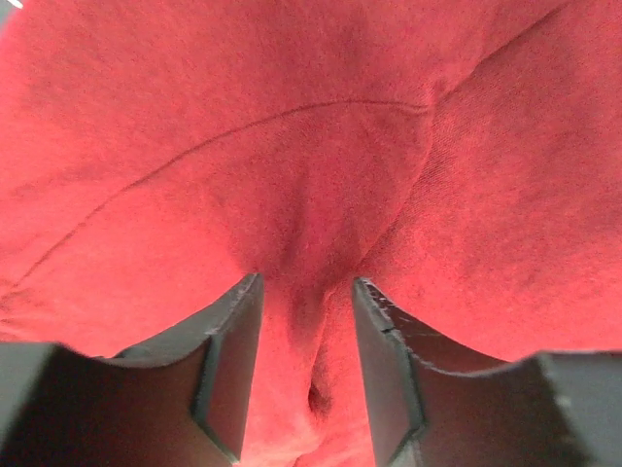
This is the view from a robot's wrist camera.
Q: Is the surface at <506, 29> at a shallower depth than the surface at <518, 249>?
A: yes
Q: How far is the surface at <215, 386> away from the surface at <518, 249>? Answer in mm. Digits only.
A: 125
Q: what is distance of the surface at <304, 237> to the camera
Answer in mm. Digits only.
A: 157
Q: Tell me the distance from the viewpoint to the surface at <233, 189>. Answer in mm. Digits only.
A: 152
